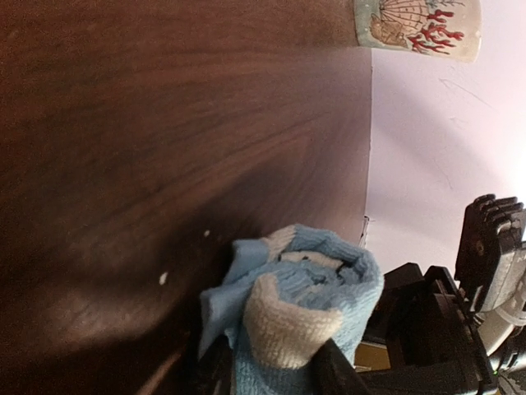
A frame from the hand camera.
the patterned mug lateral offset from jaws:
right: 17 centimeters
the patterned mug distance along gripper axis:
20 centimeters
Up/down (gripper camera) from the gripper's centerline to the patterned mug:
up
